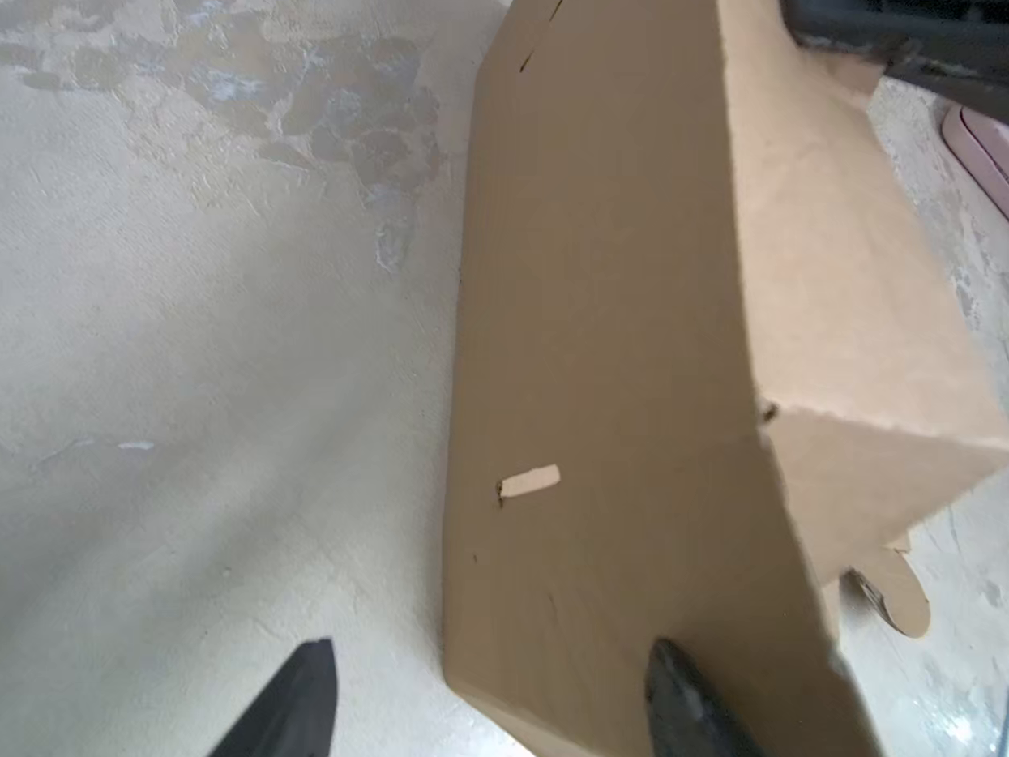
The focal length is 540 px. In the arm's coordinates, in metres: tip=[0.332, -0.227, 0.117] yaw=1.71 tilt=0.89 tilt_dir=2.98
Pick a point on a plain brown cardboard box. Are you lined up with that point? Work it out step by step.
Plain brown cardboard box: at (713, 341)
Where the gripper would land if lowered straight down: (391, 631)
Error right in the image ≈ 0.026 m
Error up in the image ≈ 0.047 m
Image right, in the arm's axes = (cos(yaw), sin(yaw)) = (cos(1.71), sin(1.71)) = (-0.139, 0.990)
Image up, in the arm's axes = (-sin(yaw), cos(yaw)) = (-0.990, -0.139)
Move = error right * image right + error up * image up = 0.026 * (-0.139, 0.990) + 0.047 * (-0.990, -0.139) = (-0.050, 0.019) m
Goal = tip + move = (0.332, -0.227) + (-0.050, 0.019) = (0.282, -0.208) m
Length of the move = sqrt((-0.050)^2 + 0.019^2) = 0.053 m
Lined up (within 0.02 m)? 0.053 >= 0.02, so no
